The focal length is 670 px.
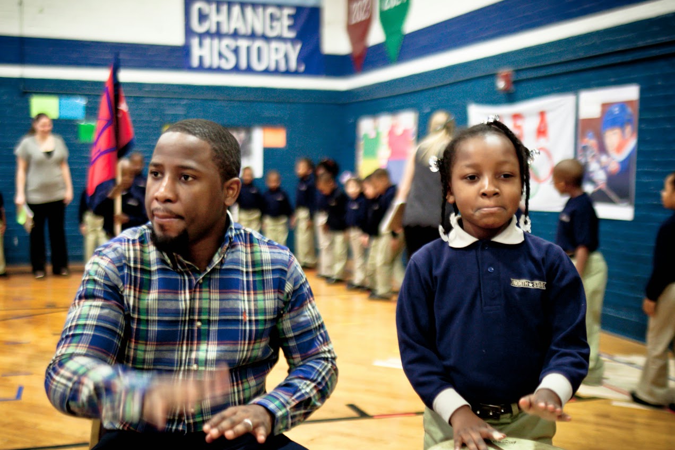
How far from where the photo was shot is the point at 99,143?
4042 mm

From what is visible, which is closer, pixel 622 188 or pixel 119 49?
pixel 622 188

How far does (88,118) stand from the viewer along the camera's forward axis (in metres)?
10.3

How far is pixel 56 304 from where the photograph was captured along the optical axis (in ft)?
22.2

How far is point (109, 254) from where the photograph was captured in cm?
157

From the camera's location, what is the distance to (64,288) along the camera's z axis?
7.79 meters

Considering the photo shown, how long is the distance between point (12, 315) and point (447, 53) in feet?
19.6

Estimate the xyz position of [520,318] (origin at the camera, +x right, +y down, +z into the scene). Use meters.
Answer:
(0.47, 0.24, 1.76)

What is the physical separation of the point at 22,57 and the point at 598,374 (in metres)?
9.06

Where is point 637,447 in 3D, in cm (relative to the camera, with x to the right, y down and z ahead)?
(146, 108, 334)

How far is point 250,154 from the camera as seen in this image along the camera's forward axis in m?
11.3

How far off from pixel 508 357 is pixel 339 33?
10614 millimetres

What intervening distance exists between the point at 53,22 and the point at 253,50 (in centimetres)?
313

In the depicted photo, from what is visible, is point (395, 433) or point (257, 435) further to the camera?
point (395, 433)

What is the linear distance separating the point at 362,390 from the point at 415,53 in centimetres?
636

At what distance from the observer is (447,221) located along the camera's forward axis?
368 cm

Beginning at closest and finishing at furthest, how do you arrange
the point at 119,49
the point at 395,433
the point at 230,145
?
the point at 230,145 → the point at 395,433 → the point at 119,49

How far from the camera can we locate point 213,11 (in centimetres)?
1098

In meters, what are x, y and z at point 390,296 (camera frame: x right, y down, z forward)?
(0.61, 0.83, 7.78)

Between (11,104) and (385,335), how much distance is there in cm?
715

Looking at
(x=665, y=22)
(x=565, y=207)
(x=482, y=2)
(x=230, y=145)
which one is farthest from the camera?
(x=482, y=2)

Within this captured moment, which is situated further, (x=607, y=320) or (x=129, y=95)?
(x=129, y=95)

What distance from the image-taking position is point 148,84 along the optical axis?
10651 mm
